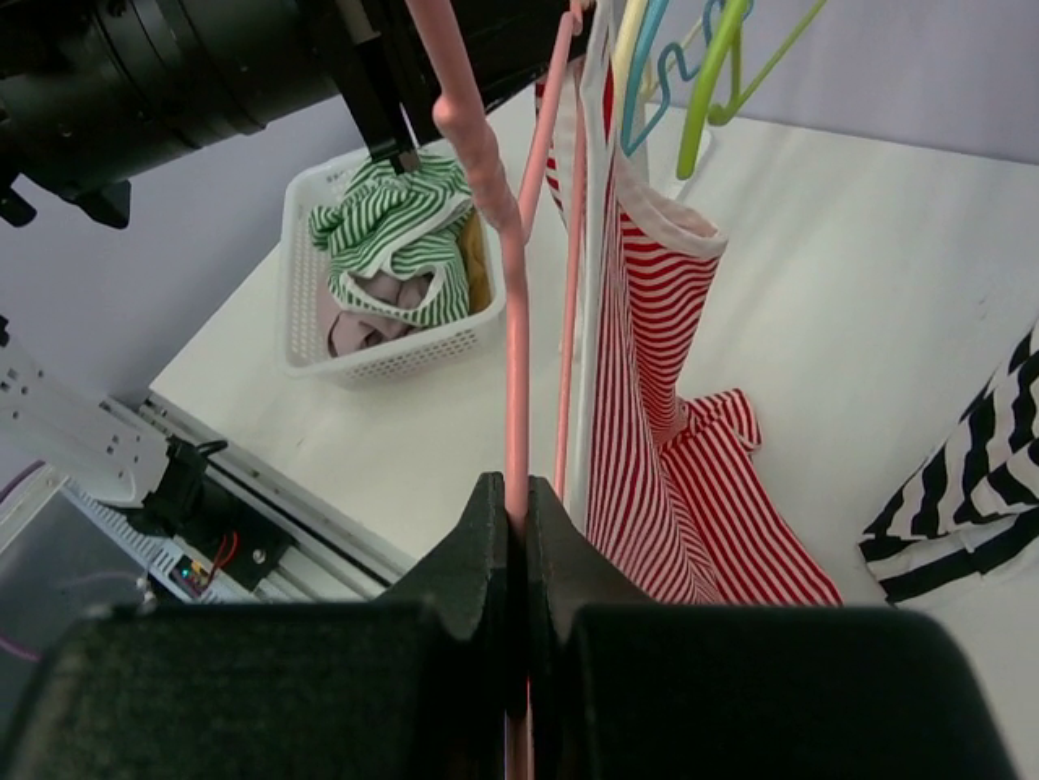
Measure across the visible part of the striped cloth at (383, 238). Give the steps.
Actual size ≈ 17.2 cm
Endpoints: (311, 237), (456, 241)
Size in the image = √((456 - 311)² + (241 - 237)²) = 145 px
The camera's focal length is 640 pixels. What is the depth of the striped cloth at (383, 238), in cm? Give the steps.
Depth = focal length × actual size / size in the image = 640 × 17.2 / 145 = 75.9 cm
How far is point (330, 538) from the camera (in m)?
0.676
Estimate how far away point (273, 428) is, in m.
0.771
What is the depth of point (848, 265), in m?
0.686
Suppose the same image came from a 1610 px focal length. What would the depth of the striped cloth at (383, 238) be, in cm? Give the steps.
Depth = focal length × actual size / size in the image = 1610 × 17.2 / 145 = 191.0 cm
